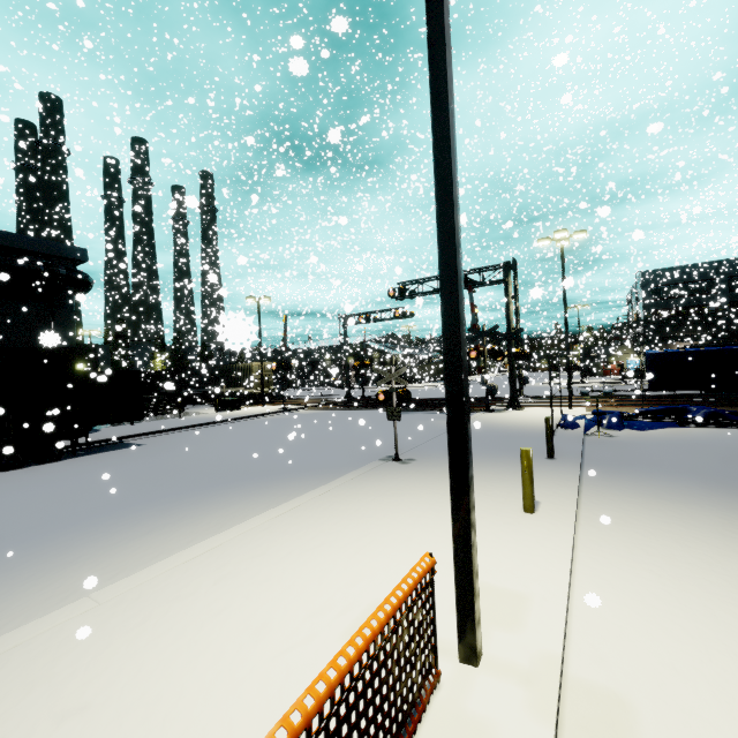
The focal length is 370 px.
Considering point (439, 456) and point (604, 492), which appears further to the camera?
point (439, 456)

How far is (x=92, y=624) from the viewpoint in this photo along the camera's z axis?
4203 millimetres

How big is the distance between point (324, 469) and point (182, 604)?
7.09 meters

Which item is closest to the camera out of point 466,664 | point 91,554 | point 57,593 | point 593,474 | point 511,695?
point 511,695

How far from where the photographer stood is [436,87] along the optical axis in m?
3.40

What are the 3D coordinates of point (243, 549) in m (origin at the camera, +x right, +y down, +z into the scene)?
(-1.99, 2.86, 5.86)

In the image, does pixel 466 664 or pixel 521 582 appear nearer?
pixel 466 664

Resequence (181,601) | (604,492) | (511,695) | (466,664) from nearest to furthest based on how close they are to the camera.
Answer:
1. (511,695)
2. (466,664)
3. (181,601)
4. (604,492)

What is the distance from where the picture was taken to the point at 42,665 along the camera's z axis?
3.62 meters

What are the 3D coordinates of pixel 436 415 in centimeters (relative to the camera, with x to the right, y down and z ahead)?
(423, 293, 2316)

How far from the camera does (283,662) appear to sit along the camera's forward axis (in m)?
3.51

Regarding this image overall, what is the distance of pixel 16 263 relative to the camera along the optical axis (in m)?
18.3

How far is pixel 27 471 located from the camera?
13.4 meters

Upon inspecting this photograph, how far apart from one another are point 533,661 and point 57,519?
9.94 metres

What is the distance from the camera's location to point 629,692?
10.4ft

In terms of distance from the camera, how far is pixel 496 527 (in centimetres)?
621

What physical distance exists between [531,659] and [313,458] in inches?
408

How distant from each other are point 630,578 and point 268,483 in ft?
27.3

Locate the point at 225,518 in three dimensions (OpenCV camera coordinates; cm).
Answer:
(-309, 321, 793)

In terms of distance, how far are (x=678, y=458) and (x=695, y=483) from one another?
2.54 m

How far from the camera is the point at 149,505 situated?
9.00 meters

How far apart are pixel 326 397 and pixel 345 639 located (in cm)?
3847

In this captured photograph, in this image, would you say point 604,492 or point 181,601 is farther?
point 604,492
